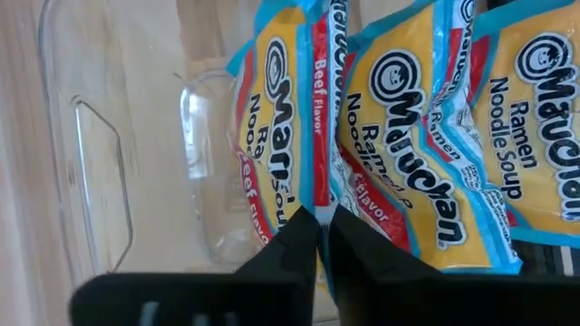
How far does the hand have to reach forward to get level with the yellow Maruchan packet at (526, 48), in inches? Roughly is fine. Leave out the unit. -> 3
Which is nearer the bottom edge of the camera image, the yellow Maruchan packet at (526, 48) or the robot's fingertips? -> The robot's fingertips.
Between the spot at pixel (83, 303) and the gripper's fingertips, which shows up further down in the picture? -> The spot at pixel (83, 303).
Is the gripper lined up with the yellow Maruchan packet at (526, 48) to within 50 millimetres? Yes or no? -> No.
